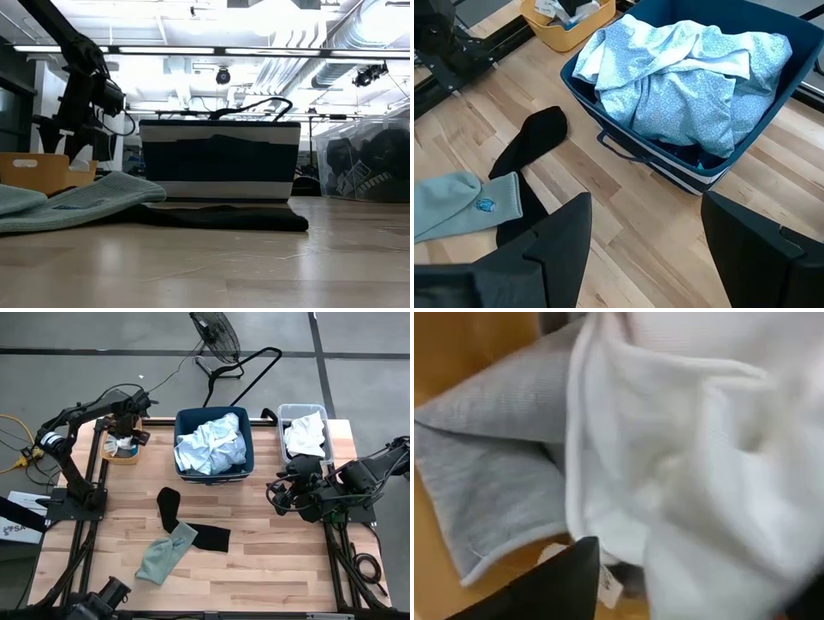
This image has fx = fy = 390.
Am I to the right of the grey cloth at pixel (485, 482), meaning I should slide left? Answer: Yes
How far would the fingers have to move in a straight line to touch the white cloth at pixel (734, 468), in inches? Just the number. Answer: 1.6
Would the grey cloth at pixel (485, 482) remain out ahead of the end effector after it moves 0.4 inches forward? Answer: Yes
